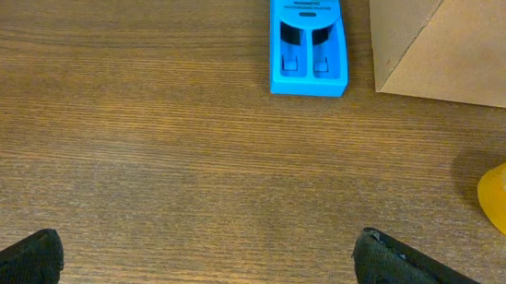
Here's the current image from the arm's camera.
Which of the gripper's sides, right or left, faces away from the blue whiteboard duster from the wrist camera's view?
left
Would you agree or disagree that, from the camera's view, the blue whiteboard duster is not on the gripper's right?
disagree
